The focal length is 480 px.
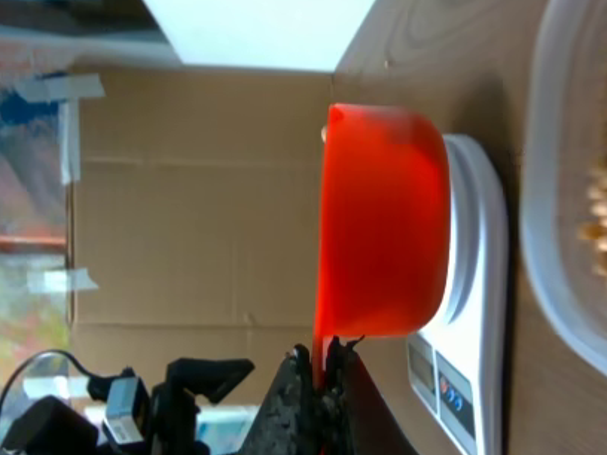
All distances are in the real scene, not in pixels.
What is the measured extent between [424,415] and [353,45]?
0.644 m

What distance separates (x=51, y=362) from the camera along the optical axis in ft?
3.764

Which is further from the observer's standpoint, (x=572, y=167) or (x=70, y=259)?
(x=70, y=259)

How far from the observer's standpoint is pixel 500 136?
0.317m

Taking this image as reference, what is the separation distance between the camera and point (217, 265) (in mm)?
1141

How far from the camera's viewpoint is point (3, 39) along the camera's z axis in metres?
1.103

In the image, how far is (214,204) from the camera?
3.712 feet

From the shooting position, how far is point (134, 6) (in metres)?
1.101

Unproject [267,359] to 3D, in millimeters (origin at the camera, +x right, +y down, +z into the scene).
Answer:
(-87, 314, 1161)

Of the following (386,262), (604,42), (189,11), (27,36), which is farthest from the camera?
(27,36)

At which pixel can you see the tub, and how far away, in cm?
[551, 237], 14.3 cm

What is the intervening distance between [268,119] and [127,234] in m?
0.424

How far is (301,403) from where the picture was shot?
0.076 m

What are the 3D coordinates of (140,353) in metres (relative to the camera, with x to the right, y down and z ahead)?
(-0.384, 0.296, 1.146)

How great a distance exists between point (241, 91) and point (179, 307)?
52.6 centimetres

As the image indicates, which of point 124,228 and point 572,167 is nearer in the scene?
point 572,167

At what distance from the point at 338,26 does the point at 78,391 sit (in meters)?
1.005

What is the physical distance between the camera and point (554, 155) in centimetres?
14.3

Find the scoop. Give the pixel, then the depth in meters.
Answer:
(380, 222), 0.095 meters
